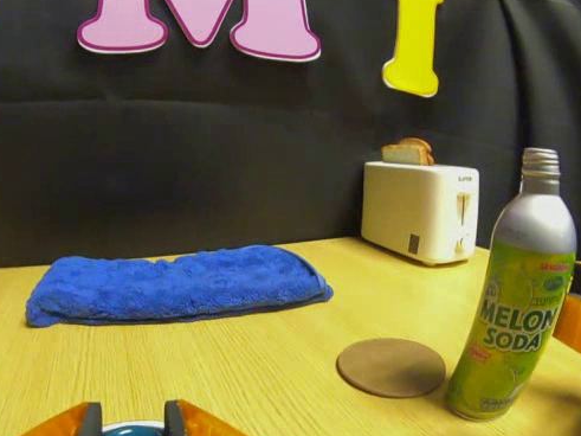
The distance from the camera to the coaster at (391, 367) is 28 cm.
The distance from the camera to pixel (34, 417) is 17 cm.
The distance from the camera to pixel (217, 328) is 34 cm.
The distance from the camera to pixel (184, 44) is 49 cm.
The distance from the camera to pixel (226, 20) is 50 cm.
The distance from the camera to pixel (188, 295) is 36 cm.
